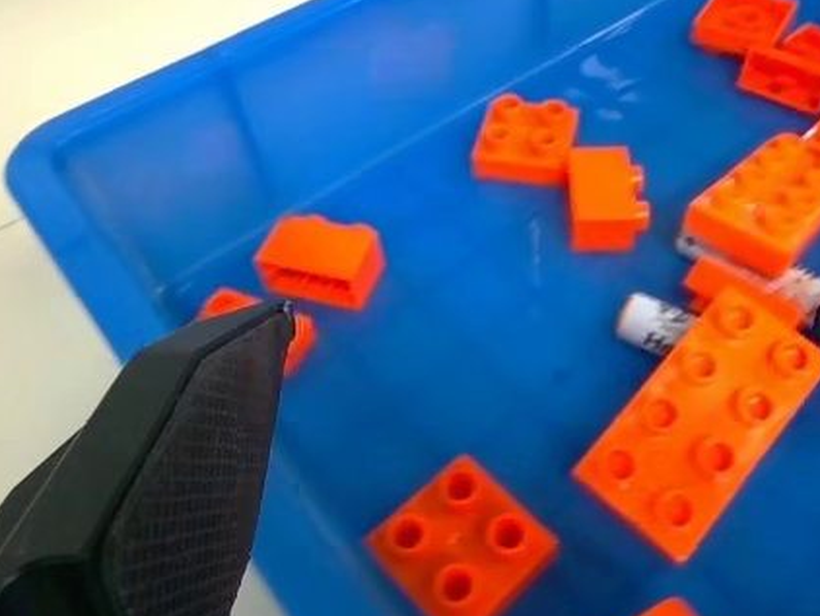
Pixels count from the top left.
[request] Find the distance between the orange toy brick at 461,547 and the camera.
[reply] roughly 16.2 centimetres
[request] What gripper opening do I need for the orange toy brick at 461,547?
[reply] roughly 3.0 centimetres
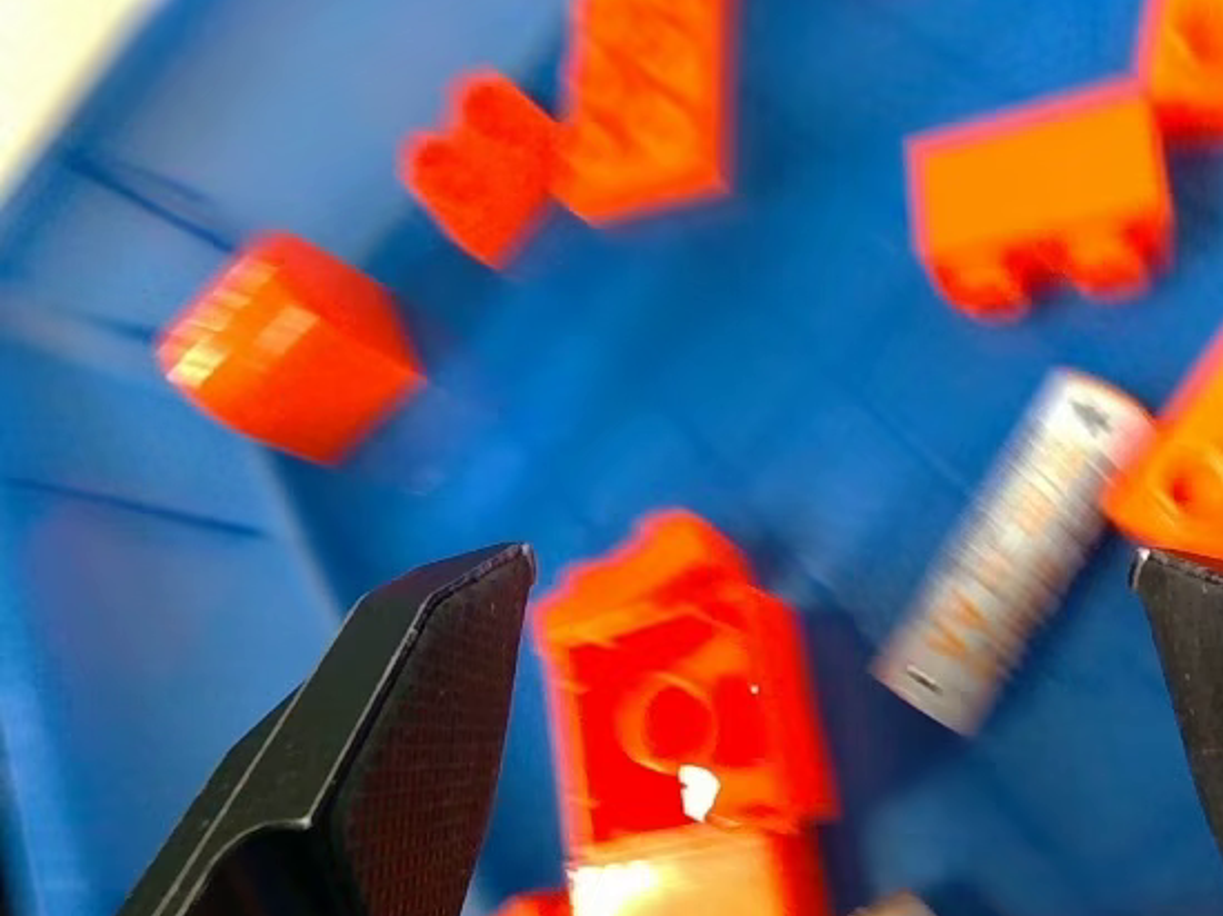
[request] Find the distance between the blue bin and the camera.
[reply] roughly 14.5 centimetres
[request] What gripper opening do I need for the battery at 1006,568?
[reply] roughly 1.5 centimetres
